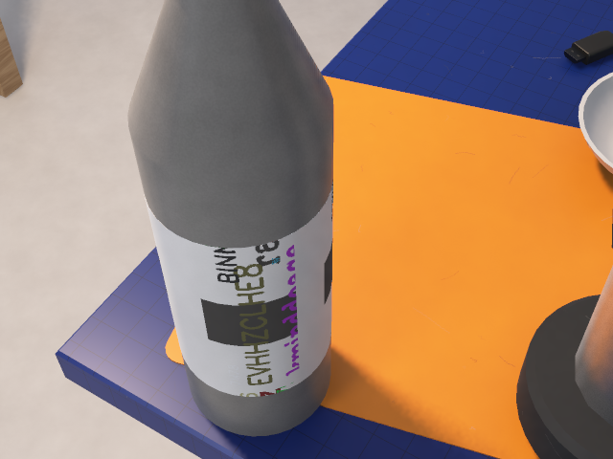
- Guess how far the plug @ (591, 48) is from the lens. No need to be exact. Answer in a sentence.
- The z-distance from the camera to the plug @ (591, 48) is 24 in.
- How much distance lies between the plug @ (591, 48) and the spot at (524, 319), point to point? No need to be exact. Answer in a sentence.
- The segment joining the plug @ (591, 48) and the spot at (524, 319) has a length of 10 in.
- Now find how far the spot at (283, 401) is from the spot at (247, 389). No need to be exact. Answer in a sentence.
- Measured point to point, the spot at (247, 389) and the spot at (283, 401) are 1 in apart.
- How much more depth does the spot at (524, 319) have than the spot at (247, 389)? No need to be exact. Answer in a sentence.
- The spot at (524, 319) is farther from the camera than the spot at (247, 389) by 3 in.
- Give me the direct distance from the spot at (523, 412) to the spot at (237, 425). No need to be exact. Answer in a sentence.
- The vector from the spot at (523, 412) to the spot at (237, 425) has a length of 6 in.
